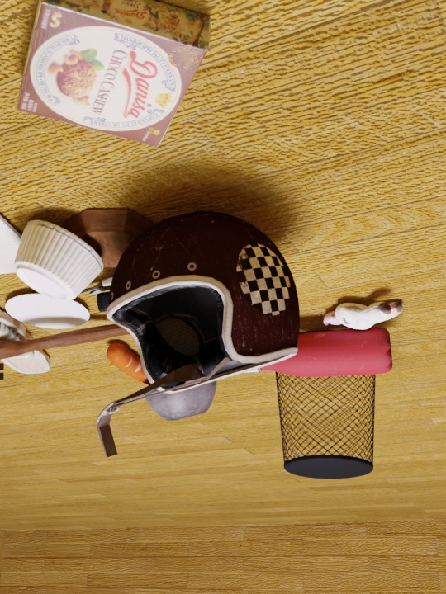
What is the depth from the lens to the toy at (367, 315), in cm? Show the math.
Edges: (323, 317), (401, 312)
True size parallel to the image plane ≈ 11.8 cm
Size in pixels = √((401 - 323)² + (317 - 312)²) = 78 px
Focal length ≈ 760 px
Distance from the camera = focal length · true size / size in pixels = 760 · 11.8 / 78 = 115.0 cm
